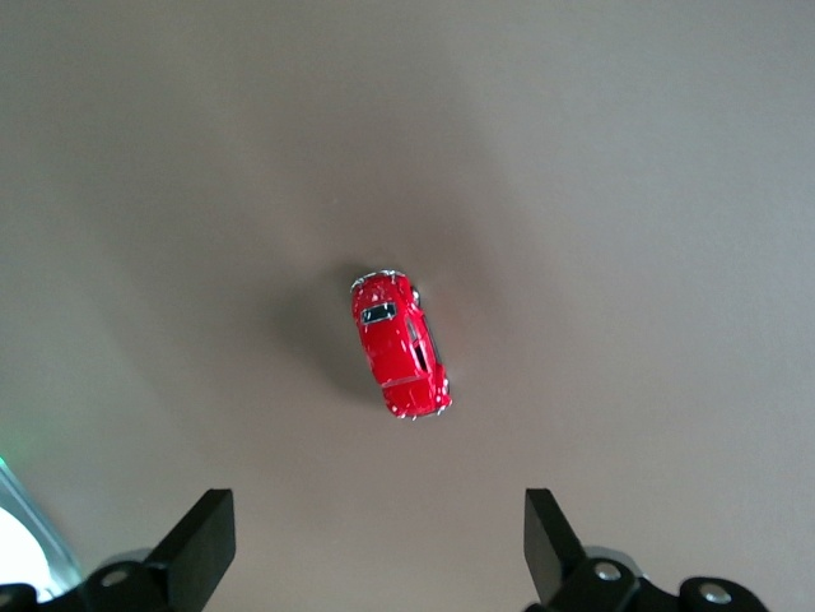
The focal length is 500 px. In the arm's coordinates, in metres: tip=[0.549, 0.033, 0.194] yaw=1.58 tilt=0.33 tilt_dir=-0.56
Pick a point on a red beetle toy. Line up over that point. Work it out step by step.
Red beetle toy: pixel (401, 344)
Where the gripper would land: (448, 298)
Offset right in the picture ≈ -0.024 m
Offset up in the picture ≈ -0.017 m
Picture right, in the arm's axes = (cos(yaw), sin(yaw)) = (cos(1.58), sin(1.58)) = (-0.009, 1.000)
Picture up, in the arm's axes = (-sin(yaw), cos(yaw)) = (-1.000, -0.009)
Move = offset right × picture right + offset up × picture up = -0.024 × (-0.009, 1.000) + (-0.017) × (-1.000, -0.009) = (0.017, -0.024) m
Goal = tip + move = (0.549, 0.033) + (0.017, -0.024) = (0.566, 0.009) m
Length of the move = √(0.017² + (-0.024)²) = 0.029 m
Lined up before moving (within 0.02 m)? 0.029 ≥ 0.02, so no
